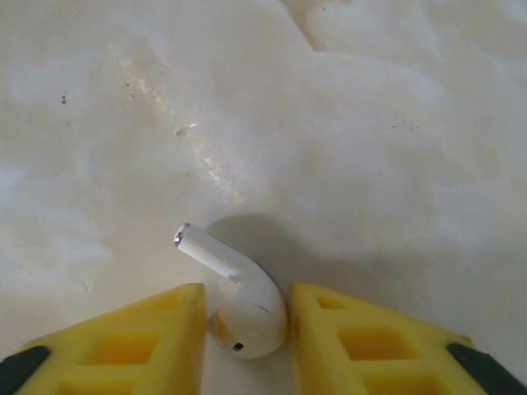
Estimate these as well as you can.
State the distance between the gripper fingertips and the white stemmed plastic earbud. Answer: 0.5 centimeters
